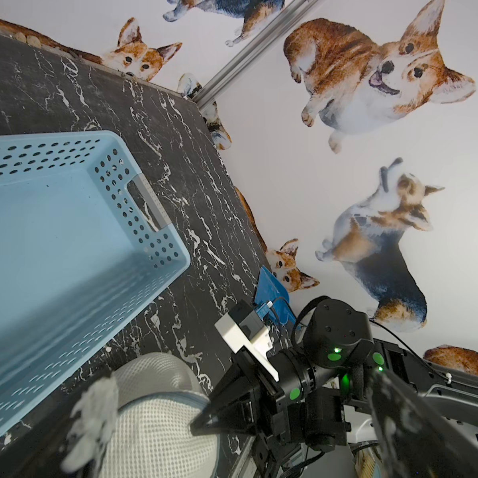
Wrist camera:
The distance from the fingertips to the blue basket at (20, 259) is 32.6 cm.
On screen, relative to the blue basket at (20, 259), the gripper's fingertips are lower.
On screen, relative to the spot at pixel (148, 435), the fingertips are higher.
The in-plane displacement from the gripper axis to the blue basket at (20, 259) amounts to 25.2 cm left and 7.2 cm down.
